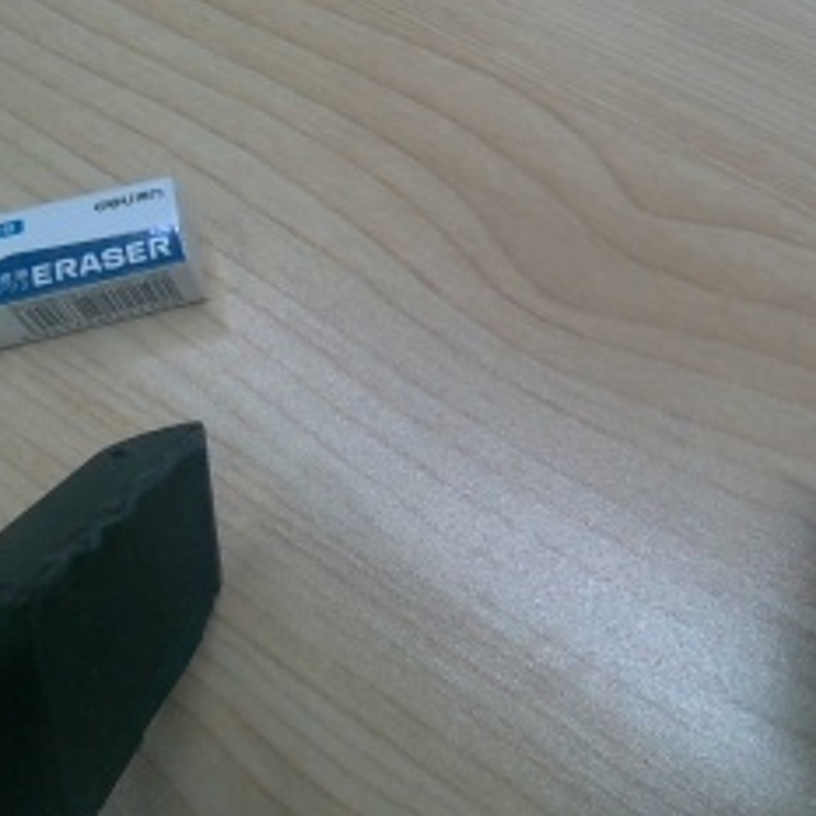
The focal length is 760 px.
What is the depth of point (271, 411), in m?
0.113
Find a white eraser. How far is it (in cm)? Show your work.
Position in the image: (40, 271)
Edge pixels: (22, 212), (50, 335)
Size in the image = sqrt((50 - 22)**2 + (335 - 212)**2) = 126 px
Real size ~ 1.9 cm
Distance = focal length * real size / size in the image = 760 * 1.9 / 126 = 11.5 cm
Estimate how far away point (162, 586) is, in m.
0.076
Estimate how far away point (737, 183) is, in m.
0.134
